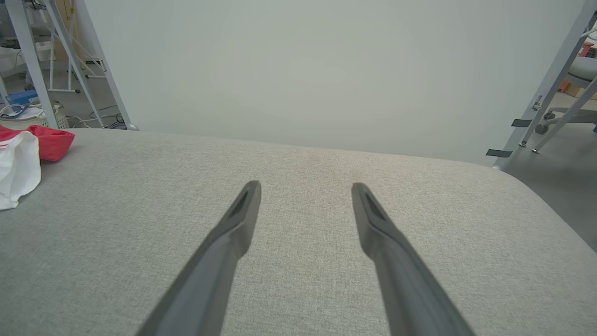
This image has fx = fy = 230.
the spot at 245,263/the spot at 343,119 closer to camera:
the spot at 245,263
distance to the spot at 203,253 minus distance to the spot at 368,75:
-490 mm
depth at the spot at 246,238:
84 mm
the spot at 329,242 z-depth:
261 mm
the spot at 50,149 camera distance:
362 mm
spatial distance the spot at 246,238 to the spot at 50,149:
485 mm
